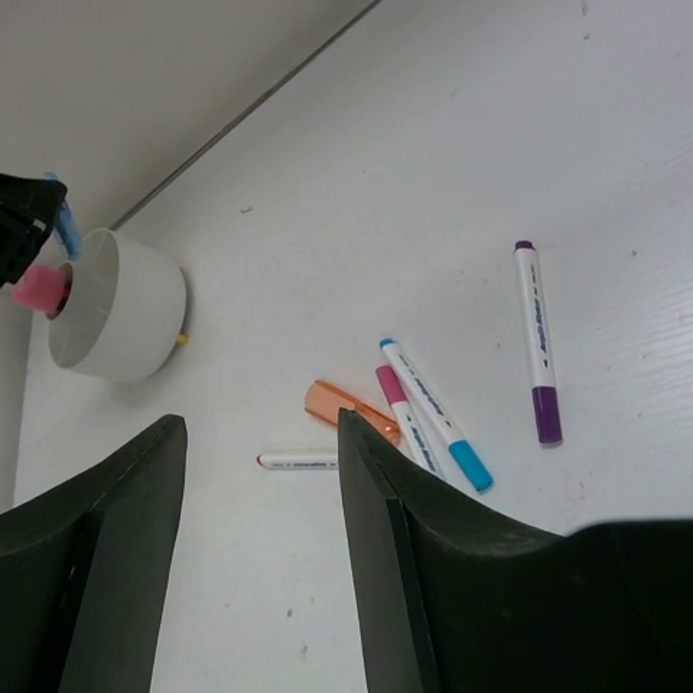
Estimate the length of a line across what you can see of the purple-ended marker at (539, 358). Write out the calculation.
Actual size ≈ 12.5 cm
Opposite edges: (525, 239), (550, 443)
Size in pixels = √((550 − 525)² + (443 − 239)²) = 206 px
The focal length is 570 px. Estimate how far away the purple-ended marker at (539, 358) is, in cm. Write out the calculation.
Depth = focal length × actual size ÷ size in pixels = 570 × 12.5 ÷ 206 = 34.6 cm
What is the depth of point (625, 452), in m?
0.289
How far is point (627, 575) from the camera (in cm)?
3.1
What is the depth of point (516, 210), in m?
0.365
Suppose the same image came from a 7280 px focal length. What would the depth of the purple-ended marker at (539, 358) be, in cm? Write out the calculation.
Depth = focal length × actual size ÷ size in pixels = 7280 × 12.5 ÷ 206 = 441.7 cm
